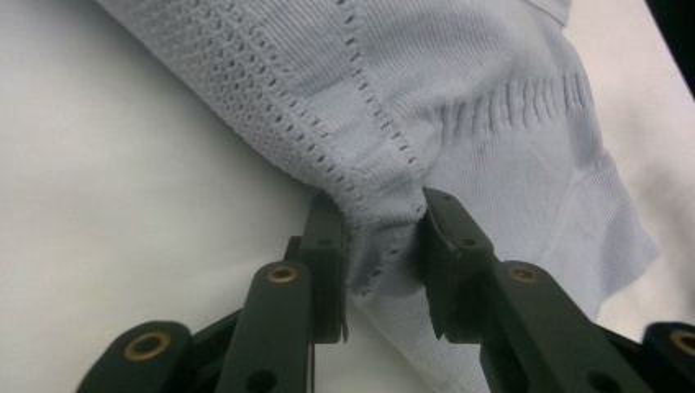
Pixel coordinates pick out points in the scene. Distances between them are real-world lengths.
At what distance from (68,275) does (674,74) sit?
508 millimetres

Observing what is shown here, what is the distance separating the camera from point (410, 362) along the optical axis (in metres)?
0.113

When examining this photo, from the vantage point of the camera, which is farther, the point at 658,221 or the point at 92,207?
the point at 658,221

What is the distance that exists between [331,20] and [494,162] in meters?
0.091

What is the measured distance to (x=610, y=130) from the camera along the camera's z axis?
26.1cm

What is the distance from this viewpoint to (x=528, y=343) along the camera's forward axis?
0.178ft

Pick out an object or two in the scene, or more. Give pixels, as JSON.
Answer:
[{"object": "garment", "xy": [459, 107]}]

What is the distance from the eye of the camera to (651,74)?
0.332 metres

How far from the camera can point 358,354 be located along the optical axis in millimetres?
119

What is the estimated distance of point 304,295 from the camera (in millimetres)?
63

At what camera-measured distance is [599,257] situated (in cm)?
19.3

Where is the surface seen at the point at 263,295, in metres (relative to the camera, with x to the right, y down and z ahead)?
(-0.015, 0.017, 0.062)

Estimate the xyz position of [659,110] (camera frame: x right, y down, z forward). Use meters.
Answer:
(0.283, -0.078, 0.320)

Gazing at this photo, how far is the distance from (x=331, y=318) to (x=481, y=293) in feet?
0.103

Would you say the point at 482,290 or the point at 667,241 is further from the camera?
the point at 667,241

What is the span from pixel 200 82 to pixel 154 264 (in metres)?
0.050

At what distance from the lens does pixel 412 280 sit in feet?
0.303

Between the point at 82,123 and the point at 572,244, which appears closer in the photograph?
the point at 82,123
